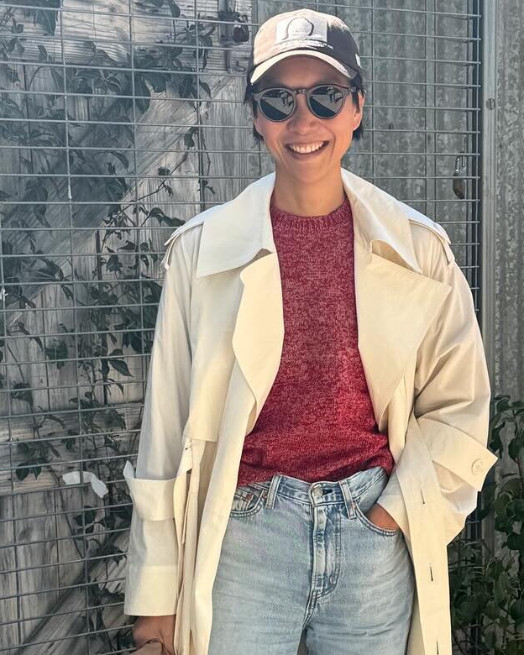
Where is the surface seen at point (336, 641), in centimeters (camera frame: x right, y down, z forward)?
(14, 61, 273)

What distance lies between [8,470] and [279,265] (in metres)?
1.18

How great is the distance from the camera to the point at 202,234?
278 centimetres

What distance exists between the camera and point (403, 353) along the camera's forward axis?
2755 millimetres

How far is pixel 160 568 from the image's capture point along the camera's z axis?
268cm

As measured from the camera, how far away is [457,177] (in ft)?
14.6

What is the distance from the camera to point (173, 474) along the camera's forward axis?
2.74m

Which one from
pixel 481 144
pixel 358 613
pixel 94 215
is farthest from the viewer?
pixel 481 144

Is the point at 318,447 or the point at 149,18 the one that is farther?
the point at 149,18

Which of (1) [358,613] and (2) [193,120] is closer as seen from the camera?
(1) [358,613]

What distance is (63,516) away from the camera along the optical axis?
3730 mm

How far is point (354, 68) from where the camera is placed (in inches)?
109

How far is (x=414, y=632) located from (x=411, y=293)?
676 mm

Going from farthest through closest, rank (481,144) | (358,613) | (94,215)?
1. (481,144)
2. (94,215)
3. (358,613)

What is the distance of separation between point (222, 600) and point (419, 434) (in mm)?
519

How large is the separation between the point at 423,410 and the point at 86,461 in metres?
1.11

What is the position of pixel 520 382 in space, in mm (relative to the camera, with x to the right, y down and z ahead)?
(915, 195, 5069)

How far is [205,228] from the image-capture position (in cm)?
278

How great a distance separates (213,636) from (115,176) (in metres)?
1.46

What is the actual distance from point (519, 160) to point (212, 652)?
2868 mm

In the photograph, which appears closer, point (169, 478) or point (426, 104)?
point (169, 478)

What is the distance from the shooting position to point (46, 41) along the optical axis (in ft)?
12.0

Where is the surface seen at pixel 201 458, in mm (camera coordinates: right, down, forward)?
(-117, 251, 2726)
